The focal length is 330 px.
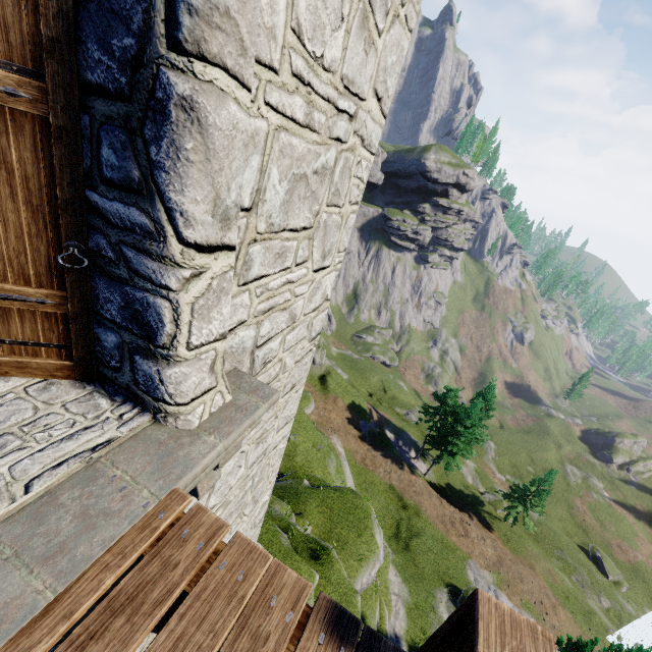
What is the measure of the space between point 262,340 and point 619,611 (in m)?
58.8

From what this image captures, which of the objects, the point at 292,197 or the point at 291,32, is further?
the point at 292,197

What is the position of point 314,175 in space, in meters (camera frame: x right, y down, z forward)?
(-0.11, -1.38, 2.99)

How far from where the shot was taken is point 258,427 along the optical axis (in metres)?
4.55

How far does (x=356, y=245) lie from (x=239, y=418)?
78699mm

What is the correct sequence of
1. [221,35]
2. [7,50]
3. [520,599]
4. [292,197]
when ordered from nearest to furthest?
[221,35], [7,50], [292,197], [520,599]

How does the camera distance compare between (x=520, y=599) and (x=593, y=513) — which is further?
(x=593, y=513)

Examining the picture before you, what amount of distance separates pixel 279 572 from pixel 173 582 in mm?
525

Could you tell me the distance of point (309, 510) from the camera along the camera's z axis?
61.0 ft

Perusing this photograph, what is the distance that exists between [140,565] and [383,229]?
269ft

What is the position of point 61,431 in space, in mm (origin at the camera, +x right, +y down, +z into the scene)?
(-1676, 668, 2066)

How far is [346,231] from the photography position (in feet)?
14.5

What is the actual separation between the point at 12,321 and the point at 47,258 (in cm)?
54

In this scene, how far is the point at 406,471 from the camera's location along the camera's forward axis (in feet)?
131

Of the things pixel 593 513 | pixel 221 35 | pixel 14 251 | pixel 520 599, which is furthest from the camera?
pixel 593 513

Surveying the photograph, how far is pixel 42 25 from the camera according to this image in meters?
1.50

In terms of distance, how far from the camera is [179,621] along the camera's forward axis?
1.47m

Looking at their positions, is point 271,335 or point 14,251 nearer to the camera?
point 14,251

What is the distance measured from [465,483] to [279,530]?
4056 centimetres

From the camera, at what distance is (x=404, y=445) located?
147 ft

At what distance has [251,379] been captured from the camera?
3.03 m

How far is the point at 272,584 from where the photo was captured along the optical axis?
170cm

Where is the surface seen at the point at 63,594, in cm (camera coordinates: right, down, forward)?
(-117, 119, 145)
